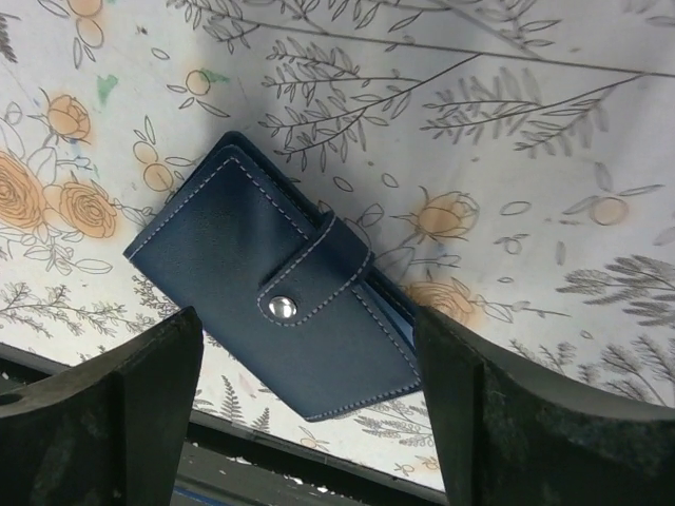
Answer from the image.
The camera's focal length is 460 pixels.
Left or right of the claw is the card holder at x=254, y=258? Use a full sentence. The card holder is positioned to the gripper's left.
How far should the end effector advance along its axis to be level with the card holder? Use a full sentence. Measured along the approach axis, the fingertips are short of the card holder by 1.8 cm.
